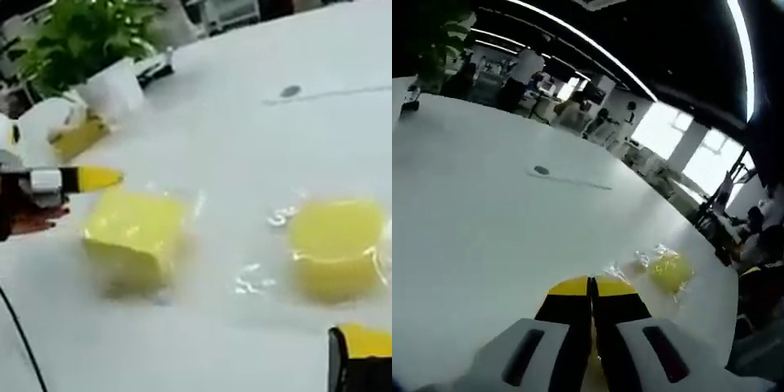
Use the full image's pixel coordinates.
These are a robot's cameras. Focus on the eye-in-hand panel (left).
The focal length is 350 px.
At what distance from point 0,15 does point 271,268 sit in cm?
583.1

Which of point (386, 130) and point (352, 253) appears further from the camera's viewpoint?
point (386, 130)

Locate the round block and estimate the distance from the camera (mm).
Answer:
(338, 248), 237 mm

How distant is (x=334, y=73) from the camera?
1.756 ft

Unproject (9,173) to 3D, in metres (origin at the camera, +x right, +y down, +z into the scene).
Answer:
(-0.188, -0.022, 0.319)

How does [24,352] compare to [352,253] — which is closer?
[352,253]

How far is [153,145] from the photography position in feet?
2.011

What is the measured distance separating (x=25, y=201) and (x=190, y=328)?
216mm

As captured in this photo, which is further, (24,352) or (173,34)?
(173,34)

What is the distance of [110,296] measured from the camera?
35.0 cm

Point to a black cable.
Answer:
(32,356)

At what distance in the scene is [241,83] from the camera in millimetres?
676

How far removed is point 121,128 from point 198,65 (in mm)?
320

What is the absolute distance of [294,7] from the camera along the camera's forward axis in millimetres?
2412

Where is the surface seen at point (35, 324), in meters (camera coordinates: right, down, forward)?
(-0.181, 0.152, 0.356)

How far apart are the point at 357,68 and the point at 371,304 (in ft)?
1.419

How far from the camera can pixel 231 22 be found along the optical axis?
3321mm

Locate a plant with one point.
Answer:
(87, 32)

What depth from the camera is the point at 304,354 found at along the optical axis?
0.724 ft

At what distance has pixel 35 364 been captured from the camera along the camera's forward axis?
0.985ft

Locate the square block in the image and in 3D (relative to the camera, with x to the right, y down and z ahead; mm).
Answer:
[133,240], at (-61, 44, 341)
